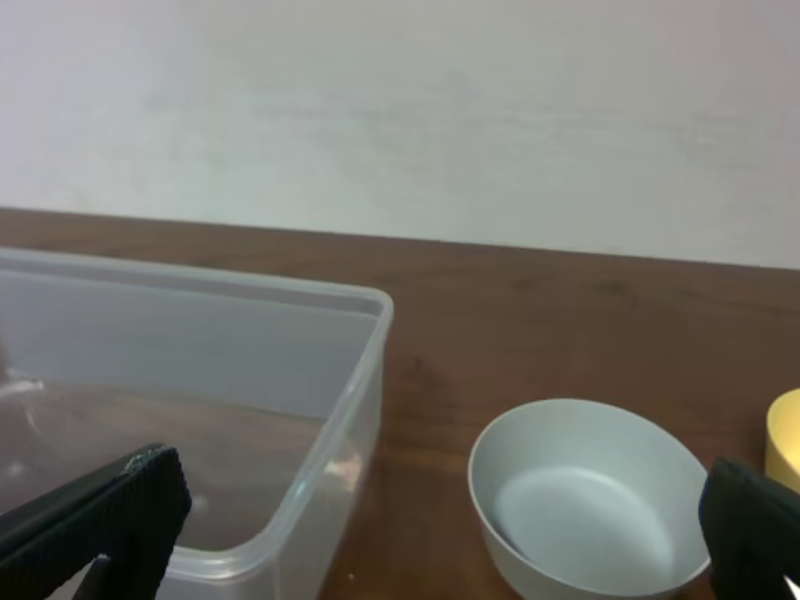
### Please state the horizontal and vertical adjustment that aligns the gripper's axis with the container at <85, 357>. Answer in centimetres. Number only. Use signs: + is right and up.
-25, -13

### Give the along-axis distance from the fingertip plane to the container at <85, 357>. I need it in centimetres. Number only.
25

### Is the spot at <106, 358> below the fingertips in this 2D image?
no

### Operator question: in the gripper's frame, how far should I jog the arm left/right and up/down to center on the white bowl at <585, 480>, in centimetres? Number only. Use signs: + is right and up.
9, -16

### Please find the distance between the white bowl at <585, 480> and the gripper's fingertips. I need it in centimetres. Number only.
25

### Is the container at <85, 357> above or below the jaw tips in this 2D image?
above

